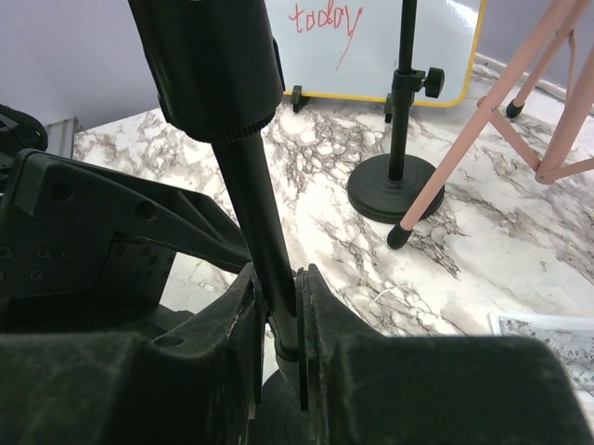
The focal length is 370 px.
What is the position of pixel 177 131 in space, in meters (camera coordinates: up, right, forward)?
(0.157, -0.203, 0.604)

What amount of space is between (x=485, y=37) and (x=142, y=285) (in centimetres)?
71.0

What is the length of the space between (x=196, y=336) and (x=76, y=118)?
76.6cm

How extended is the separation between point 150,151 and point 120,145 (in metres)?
0.069

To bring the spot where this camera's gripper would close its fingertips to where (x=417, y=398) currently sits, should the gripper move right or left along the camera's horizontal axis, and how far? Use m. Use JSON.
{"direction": "right", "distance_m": 0.016}

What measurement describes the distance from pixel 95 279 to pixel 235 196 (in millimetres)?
117

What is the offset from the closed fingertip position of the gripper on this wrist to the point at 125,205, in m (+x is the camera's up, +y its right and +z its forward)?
(0.028, -0.066, 0.001)

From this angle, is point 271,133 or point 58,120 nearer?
point 271,133

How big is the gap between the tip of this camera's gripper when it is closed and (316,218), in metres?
0.277

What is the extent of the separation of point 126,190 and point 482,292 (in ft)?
1.015

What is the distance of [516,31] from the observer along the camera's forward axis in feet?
1.941

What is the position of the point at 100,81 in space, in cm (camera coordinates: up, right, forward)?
(26.5, -36.6, 66.1)

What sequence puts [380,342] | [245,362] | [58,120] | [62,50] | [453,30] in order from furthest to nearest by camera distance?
[58,120] > [62,50] > [453,30] > [245,362] > [380,342]

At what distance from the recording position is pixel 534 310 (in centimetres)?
31.3

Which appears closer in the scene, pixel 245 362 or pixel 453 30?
pixel 245 362

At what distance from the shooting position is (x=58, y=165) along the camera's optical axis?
131 millimetres

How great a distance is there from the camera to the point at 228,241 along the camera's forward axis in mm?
199

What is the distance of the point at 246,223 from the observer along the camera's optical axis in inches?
3.87

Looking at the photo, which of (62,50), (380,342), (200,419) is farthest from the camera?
(62,50)

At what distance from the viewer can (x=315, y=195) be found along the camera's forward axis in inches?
17.74

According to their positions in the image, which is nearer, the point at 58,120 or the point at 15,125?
the point at 15,125

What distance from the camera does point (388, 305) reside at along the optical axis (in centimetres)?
33.4

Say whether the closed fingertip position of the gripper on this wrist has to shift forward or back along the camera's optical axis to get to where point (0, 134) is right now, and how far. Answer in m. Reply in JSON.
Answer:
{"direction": "forward", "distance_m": 0.085}

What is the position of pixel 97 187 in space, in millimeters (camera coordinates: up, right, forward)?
(15, -80, 142)

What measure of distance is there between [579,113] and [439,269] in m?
0.185

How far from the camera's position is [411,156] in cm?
45.2

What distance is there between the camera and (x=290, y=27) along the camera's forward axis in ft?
1.891
